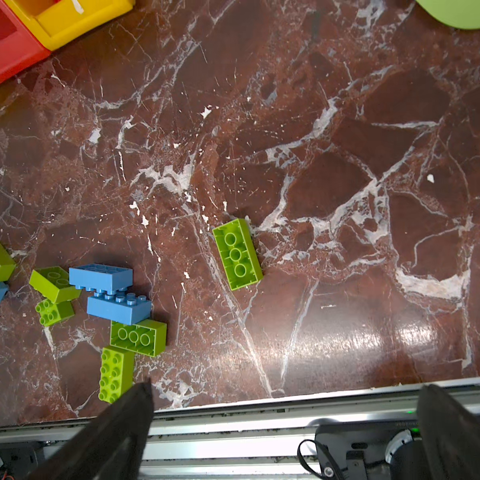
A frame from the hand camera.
In this image, the blue lego at 127,309 sits on the gripper's left.
In the pointing direction, the distance still to close between the jaws and the blue lego at 127,309 is 183 mm.
To center on the green brick at 231,235, the arm must translate left.
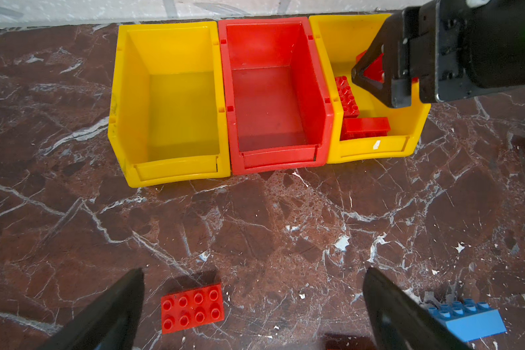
In this image, the glossy yellow bin at 167,116 sits on the gripper's left.
In the pointing direction, the distance still to close between the jaws and the red lego at 193,308 is 82 mm.
To center on the red lego at 193,308, the arm must translate left.
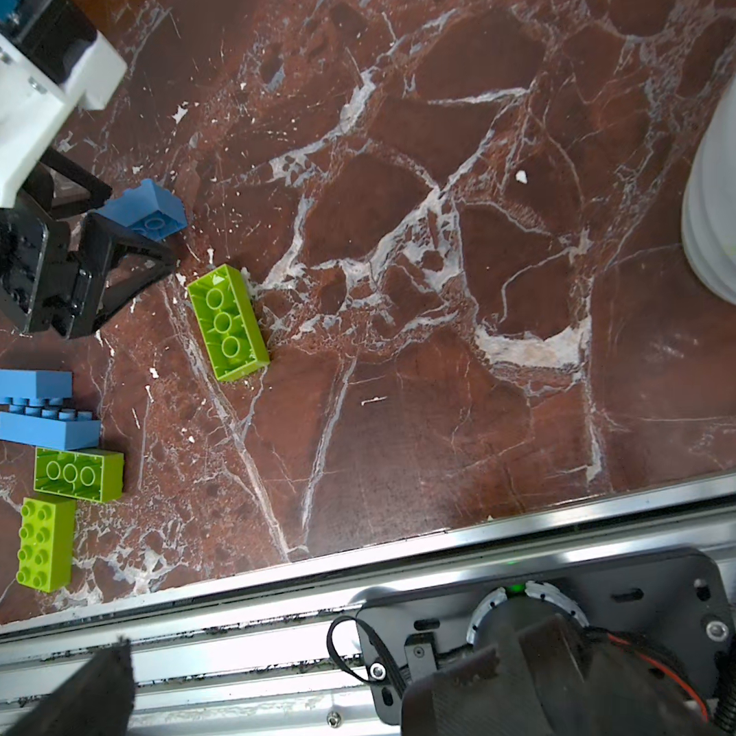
In this image, the green brick at 235,346 sits on the gripper's left.
In the pointing direction, the distance still to close between the jaws and the studded blue brick at 66,434 is 228 mm.
To center on the blue lego at 148,209, the arm must translate left.
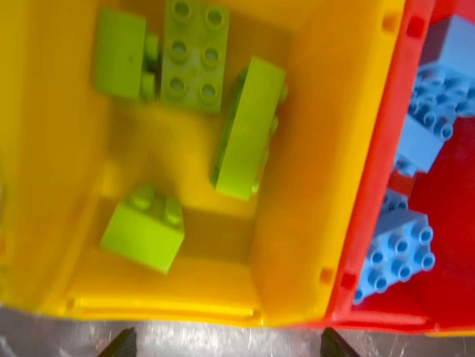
In this image, the lime green brick at 128,48 sits on the gripper's left.
In the pointing direction, the distance still to close between the jaws and the studs-up brick at 399,256 is 54 mm.
To center on the studs-up brick at 399,256, the arm must translate right.
